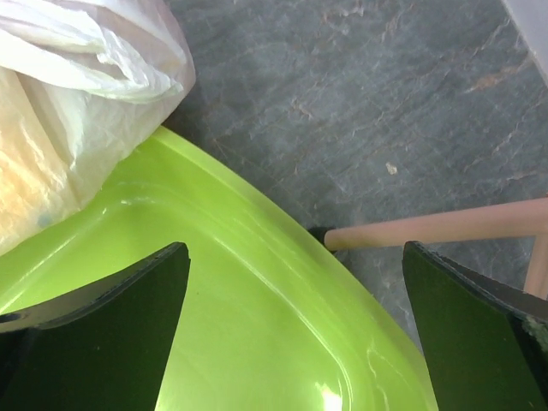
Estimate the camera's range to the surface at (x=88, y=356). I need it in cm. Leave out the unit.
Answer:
8.2
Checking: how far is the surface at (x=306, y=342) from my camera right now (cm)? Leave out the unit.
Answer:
23.8
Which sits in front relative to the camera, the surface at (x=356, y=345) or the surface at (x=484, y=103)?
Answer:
surface at (x=356, y=345)
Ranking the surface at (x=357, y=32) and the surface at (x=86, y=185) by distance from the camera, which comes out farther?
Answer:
surface at (x=357, y=32)
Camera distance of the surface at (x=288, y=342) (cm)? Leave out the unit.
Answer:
23.9
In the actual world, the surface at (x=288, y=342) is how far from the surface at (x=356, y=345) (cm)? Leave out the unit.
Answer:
4.6
